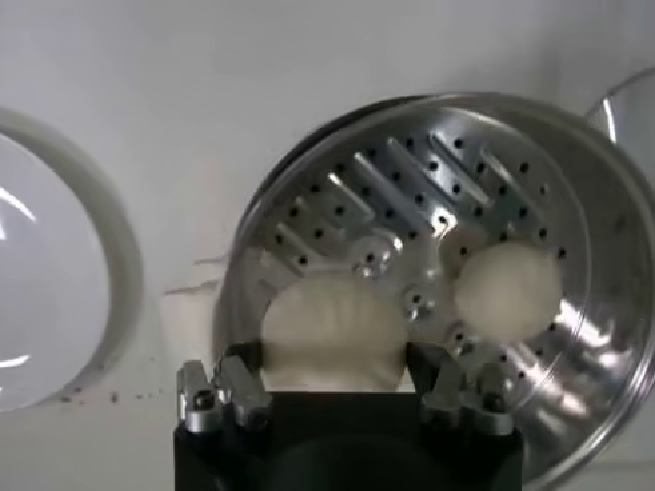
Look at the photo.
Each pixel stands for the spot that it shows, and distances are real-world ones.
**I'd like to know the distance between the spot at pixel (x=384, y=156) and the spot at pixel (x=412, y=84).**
Between the spot at pixel (x=384, y=156) and the spot at pixel (x=412, y=84), the distance is 16.9 cm.

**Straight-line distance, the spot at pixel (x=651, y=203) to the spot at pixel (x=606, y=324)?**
The vector from the spot at pixel (x=651, y=203) to the spot at pixel (x=606, y=324) has a length of 11.4 cm.

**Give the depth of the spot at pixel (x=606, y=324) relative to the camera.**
As far as I can tell, the spot at pixel (x=606, y=324) is 33.7 cm from the camera.

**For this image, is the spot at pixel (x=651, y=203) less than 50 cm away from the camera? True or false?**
true

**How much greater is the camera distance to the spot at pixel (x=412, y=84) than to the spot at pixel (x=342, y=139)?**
The depth offset of the spot at pixel (x=412, y=84) relative to the spot at pixel (x=342, y=139) is 15.1 cm.

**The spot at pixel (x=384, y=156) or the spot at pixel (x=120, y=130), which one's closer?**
Of the spot at pixel (x=384, y=156) and the spot at pixel (x=120, y=130), the one nearer the lens is the spot at pixel (x=384, y=156).

